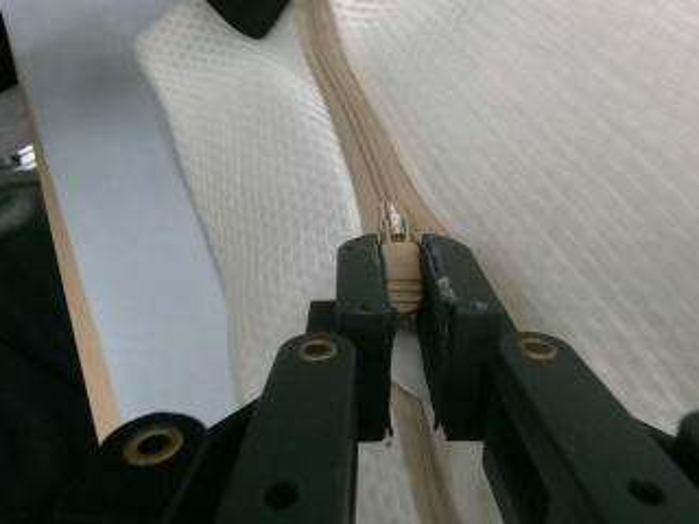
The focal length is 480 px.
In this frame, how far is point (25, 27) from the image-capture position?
326mm

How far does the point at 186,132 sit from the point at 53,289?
132 mm

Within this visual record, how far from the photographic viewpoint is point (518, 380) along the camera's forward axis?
0.063m

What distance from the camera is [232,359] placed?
0.619ft

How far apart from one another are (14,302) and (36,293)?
1.3 centimetres

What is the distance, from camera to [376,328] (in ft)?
0.247

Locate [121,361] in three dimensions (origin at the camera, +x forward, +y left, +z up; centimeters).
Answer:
(20.8, 9.8, -4.3)

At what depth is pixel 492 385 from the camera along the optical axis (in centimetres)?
7.1

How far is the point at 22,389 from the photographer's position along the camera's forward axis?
25.1 cm

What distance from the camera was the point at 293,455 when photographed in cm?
5.3

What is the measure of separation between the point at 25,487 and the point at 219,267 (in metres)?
0.133

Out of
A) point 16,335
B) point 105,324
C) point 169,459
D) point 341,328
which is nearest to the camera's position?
point 169,459

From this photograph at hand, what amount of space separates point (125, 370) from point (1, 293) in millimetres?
142

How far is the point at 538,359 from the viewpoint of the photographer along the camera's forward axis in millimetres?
67

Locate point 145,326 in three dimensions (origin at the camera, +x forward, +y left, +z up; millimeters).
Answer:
(212, 89, -28)

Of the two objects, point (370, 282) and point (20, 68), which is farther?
point (20, 68)

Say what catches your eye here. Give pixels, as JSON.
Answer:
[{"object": "beige zipper", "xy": [354, 153]}]

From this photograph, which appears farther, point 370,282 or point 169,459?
point 370,282
